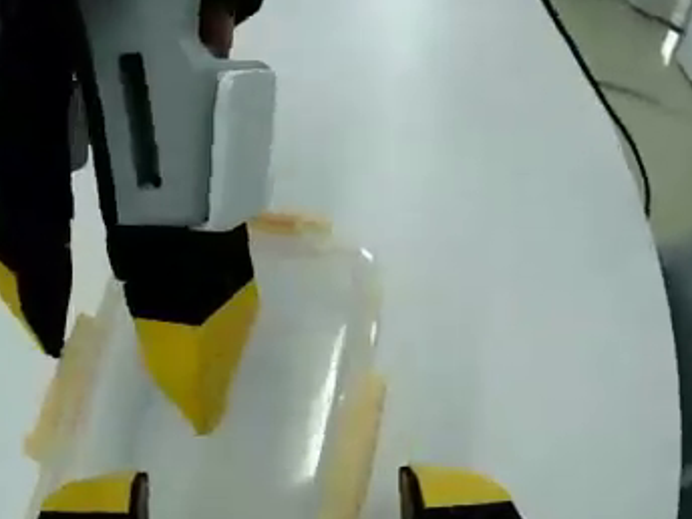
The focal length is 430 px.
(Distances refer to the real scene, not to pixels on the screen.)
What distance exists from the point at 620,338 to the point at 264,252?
0.733 ft

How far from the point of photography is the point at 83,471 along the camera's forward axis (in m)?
0.172

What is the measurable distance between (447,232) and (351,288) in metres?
0.071

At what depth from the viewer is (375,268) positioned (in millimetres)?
241

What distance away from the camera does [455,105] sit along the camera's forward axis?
12.65 inches

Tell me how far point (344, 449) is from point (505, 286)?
5.01 inches

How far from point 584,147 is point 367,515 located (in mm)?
307

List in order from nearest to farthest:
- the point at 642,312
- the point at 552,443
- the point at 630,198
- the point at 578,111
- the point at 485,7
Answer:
the point at 552,443, the point at 642,312, the point at 630,198, the point at 578,111, the point at 485,7

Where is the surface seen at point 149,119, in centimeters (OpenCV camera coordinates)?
(-3.5, -2.6, 7.0)

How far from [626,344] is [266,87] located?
24.7 centimetres

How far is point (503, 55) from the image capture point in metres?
0.370

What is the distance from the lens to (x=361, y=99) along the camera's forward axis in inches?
12.67

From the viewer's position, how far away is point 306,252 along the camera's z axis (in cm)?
24.6

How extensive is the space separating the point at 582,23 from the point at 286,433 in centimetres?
290.1

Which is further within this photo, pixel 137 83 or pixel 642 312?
pixel 642 312

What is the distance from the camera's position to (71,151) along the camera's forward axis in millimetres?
111

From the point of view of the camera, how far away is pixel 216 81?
0.214 feet

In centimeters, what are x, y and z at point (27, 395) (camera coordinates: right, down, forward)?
(-18.5, 8.0, 19.1)

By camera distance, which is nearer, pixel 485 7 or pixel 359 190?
pixel 359 190

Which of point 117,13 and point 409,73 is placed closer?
point 117,13

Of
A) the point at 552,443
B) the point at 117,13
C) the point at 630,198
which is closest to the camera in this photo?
the point at 117,13

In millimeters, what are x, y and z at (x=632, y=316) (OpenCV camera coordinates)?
(184, 33, 225)

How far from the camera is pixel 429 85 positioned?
1.099ft
